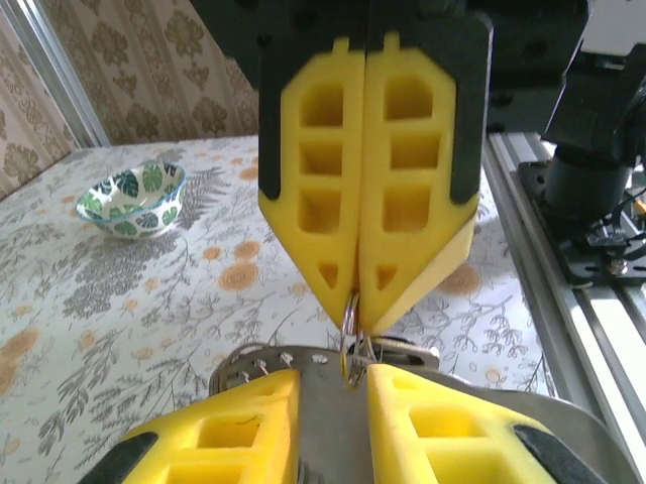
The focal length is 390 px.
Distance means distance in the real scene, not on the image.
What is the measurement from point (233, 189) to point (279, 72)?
0.450 m

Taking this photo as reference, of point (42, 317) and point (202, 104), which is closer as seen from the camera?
point (42, 317)

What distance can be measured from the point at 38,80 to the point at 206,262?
56.0 cm

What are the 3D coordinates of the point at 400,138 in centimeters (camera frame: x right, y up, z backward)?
(1.6, 2.3, -8.7)

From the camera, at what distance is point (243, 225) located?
17.94 inches

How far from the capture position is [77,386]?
30.6 centimetres

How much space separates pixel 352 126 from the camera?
0.089 meters

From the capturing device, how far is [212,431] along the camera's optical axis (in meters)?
0.072

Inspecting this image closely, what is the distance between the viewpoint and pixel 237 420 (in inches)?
2.76

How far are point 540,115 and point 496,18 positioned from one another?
0.036 metres

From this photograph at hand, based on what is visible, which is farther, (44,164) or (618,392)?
(44,164)

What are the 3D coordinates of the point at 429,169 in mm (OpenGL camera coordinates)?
(22, 16, -85)

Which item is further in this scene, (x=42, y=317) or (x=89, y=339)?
(x=42, y=317)

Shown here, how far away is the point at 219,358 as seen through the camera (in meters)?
0.310

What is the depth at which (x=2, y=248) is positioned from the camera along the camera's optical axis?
0.487 meters

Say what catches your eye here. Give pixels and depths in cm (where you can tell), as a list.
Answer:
- ring (351, 321)
- aluminium rail (546, 270): 33.6 cm

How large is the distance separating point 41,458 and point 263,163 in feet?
0.968

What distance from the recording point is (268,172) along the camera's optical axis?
9.5 cm
